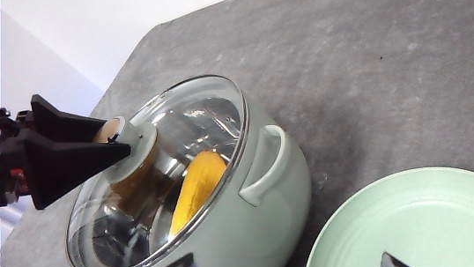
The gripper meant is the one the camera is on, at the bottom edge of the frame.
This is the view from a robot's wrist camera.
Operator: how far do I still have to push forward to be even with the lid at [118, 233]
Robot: 11.6 in
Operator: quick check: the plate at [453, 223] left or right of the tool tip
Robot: right
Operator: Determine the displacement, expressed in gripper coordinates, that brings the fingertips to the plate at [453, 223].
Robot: right by 5.6 in, down by 3.2 in, forward by 7.6 in
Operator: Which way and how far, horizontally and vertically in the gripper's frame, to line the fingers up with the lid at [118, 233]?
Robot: left by 7.7 in, down by 5.7 in
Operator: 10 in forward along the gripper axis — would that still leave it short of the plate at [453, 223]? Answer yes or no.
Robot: no
